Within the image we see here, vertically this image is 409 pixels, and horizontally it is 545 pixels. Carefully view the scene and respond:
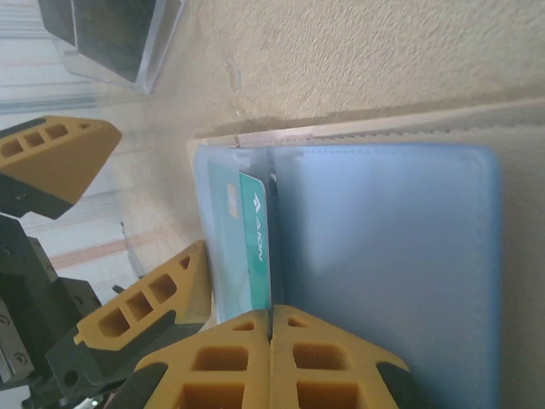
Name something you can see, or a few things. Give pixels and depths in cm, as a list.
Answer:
- card holder (383, 256): 7.1 cm
- teal card (255, 247): 10.3 cm

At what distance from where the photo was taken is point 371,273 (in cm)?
7.5

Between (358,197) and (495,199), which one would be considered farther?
(358,197)

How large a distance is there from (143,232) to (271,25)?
0.375 metres

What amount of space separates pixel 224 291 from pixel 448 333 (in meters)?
0.100

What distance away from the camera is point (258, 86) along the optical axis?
106mm

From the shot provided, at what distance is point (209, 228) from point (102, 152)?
10.6 centimetres

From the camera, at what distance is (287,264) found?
107 millimetres

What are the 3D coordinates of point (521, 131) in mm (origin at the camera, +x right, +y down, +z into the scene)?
(36, -10, 47)

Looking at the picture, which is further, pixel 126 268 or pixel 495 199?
pixel 126 268

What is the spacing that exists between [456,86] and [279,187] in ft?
0.190

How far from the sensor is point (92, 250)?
692mm

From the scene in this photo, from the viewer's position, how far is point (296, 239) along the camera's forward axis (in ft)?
0.328

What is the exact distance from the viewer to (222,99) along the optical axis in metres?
0.130

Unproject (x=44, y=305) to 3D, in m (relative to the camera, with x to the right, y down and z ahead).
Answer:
(-0.112, 0.051, 0.164)

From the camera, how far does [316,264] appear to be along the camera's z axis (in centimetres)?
9.3

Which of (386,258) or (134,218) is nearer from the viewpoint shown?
(386,258)

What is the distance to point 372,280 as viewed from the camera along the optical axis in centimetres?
7.5
